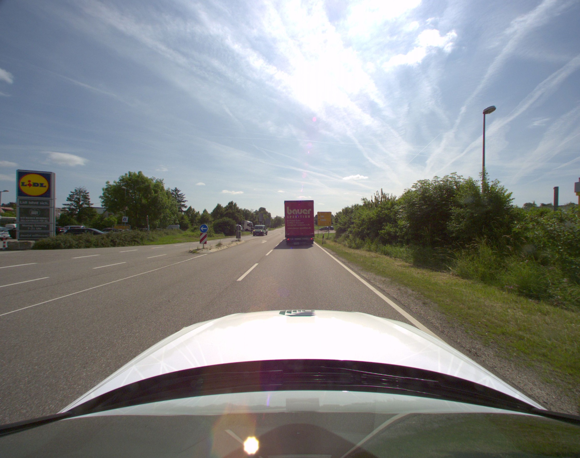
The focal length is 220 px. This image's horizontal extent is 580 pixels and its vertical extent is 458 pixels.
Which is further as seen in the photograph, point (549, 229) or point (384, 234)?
point (384, 234)

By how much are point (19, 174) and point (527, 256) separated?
30.2 metres

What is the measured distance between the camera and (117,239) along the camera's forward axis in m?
19.7

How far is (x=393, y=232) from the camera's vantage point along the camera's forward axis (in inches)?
518

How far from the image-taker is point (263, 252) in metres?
13.9

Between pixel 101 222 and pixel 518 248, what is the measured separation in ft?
273

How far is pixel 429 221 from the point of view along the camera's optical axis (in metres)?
9.62

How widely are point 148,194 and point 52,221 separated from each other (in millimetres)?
9817

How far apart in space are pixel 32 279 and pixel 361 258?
12.2 m

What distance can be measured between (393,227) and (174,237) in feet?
89.4

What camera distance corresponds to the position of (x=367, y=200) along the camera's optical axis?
30.0 m

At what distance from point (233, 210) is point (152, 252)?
178ft

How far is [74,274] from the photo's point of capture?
7612 millimetres

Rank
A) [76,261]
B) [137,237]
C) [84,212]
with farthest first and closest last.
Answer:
[84,212], [137,237], [76,261]

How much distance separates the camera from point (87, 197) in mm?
67086

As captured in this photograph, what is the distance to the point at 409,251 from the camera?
1009cm

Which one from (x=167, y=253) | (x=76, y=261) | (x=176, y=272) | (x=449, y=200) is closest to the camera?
(x=176, y=272)

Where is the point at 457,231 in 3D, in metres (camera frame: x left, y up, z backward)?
(-5.97, -0.14, -7.94)

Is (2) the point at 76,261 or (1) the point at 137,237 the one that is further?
(1) the point at 137,237

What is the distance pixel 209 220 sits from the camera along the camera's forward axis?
6297 centimetres

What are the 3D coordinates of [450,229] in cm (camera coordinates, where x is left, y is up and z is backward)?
(-574, -5, -793)

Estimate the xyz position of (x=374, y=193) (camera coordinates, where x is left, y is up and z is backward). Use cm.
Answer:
(-1107, 470, -2992)

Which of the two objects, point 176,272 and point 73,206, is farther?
point 73,206
